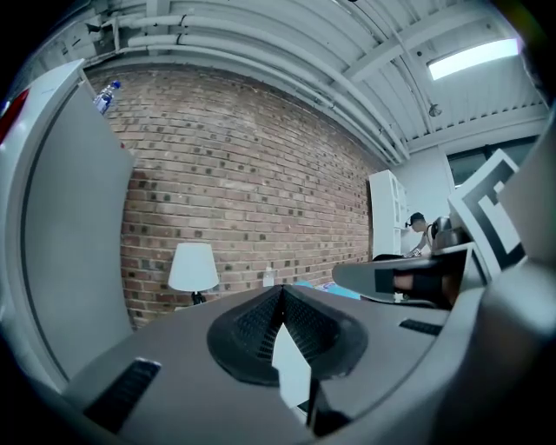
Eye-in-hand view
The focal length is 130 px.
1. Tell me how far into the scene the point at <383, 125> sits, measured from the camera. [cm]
It's about 116.7 centimeters away.
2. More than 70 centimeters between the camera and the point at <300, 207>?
Yes
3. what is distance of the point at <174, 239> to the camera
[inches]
22.3 inches.
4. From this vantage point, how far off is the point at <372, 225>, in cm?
Somewhere near 144.7 centimeters.
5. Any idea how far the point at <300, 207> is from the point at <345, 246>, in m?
I get 0.625 meters.
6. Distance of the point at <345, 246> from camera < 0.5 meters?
No
